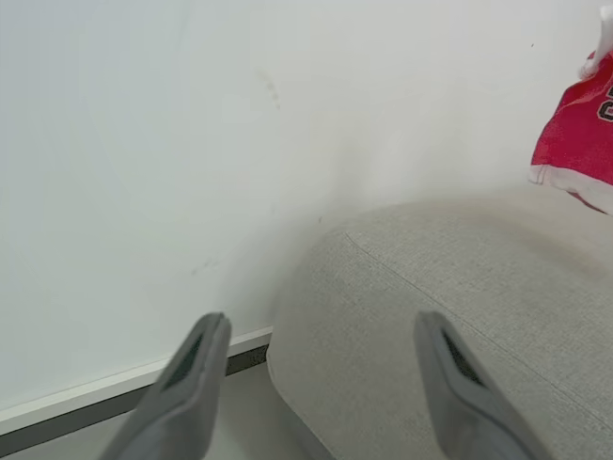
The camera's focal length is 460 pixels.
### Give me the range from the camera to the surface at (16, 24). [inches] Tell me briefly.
From the lens, the surface at (16, 24) is about 14.1 in away.

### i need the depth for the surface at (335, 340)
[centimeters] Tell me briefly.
The surface at (335, 340) appears at a camera distance of 46.8 cm.

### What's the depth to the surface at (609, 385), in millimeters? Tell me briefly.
From the lens, the surface at (609, 385) is about 332 mm away.

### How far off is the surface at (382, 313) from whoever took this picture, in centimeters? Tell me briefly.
Relative to the camera, the surface at (382, 313) sits at a depth of 43.3 cm.

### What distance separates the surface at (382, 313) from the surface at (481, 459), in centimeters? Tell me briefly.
The 3D distance between the surface at (382, 313) and the surface at (481, 459) comes to 37.1 cm.

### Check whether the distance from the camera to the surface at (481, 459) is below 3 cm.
Nope.

